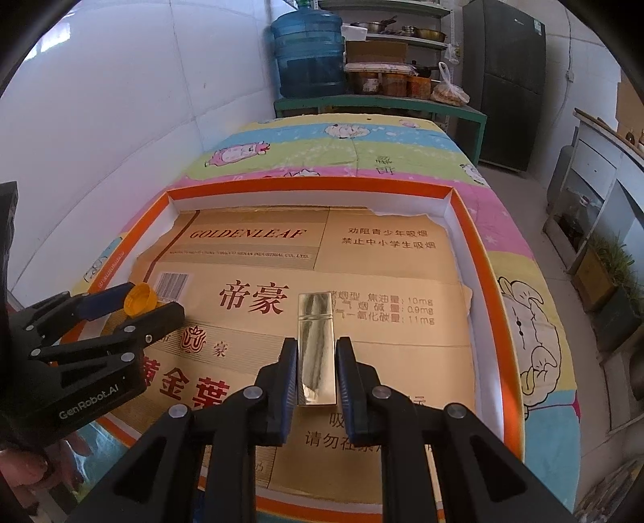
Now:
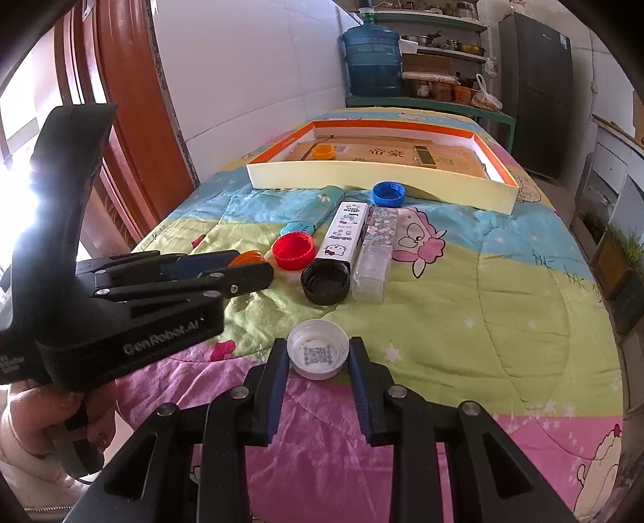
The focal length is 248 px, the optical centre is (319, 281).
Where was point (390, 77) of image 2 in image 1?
[330, 71]
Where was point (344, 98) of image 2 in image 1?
[272, 102]
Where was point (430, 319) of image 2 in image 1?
out of view
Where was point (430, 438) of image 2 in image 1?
on the gripper
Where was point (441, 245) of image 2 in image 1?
out of view
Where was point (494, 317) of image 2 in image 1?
out of view
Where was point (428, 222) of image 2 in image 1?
out of view
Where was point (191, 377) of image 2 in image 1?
out of view
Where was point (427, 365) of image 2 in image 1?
out of view
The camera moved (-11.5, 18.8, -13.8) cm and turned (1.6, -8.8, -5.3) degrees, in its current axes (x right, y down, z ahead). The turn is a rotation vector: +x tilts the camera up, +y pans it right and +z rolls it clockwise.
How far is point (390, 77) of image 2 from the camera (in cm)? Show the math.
Same point in image 1: (330, 71)
Lens distortion: too large to triangulate
Depth by eye ≈ 80.6 cm
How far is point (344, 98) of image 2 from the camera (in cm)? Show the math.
Same point in image 1: (272, 102)
Lens distortion: too large to triangulate
Depth by eye ≈ 89.6 cm
